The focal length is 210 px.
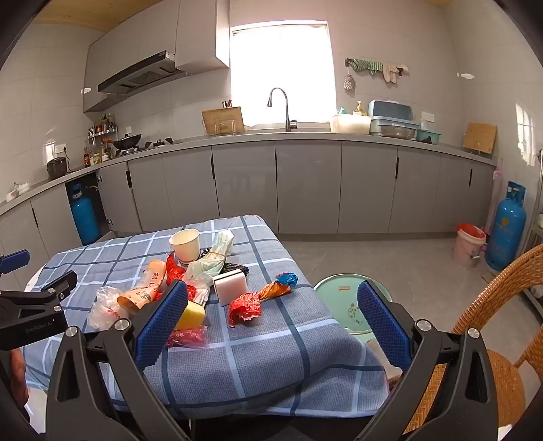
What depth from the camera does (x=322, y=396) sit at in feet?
0.84

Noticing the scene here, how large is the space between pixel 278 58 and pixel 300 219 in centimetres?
145.2

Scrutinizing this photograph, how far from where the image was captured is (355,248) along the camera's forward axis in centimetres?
139.8

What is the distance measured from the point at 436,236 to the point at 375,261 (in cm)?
77.4

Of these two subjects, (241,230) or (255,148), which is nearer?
(241,230)

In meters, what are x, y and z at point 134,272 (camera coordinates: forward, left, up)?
(0.441, 0.350, -0.126)

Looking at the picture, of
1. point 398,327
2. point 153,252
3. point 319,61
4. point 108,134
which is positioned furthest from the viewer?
point 108,134

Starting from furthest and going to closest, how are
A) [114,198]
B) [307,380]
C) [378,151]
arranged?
[114,198] > [378,151] > [307,380]

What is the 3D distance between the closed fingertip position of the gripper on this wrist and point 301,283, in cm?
30.0

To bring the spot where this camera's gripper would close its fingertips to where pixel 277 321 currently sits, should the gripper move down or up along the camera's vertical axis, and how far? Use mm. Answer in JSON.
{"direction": "down", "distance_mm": 127}

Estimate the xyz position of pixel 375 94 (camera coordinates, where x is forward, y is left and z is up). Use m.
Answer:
(1.469, -0.941, 1.170)

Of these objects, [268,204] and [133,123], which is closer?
[268,204]

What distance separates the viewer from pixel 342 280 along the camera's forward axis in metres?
0.58

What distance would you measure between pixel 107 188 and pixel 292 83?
1956 mm

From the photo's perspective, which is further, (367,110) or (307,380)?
(367,110)

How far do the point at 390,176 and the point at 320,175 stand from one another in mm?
496

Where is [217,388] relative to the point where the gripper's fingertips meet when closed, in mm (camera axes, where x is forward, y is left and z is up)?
(89, 78, -196)

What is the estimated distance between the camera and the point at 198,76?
5.128 ft

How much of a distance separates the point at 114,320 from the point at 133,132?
2368mm

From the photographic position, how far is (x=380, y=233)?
1.43 m

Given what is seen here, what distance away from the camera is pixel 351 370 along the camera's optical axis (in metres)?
0.28

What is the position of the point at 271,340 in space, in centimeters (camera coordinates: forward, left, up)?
(28.3, 0.1, -17.9)

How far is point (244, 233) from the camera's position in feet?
2.07

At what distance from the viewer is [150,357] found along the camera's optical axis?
6.6 cm

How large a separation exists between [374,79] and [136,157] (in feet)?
7.12

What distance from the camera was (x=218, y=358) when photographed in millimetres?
252

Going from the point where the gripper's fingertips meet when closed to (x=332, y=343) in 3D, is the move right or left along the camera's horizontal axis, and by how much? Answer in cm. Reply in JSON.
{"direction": "right", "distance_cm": 9.1}
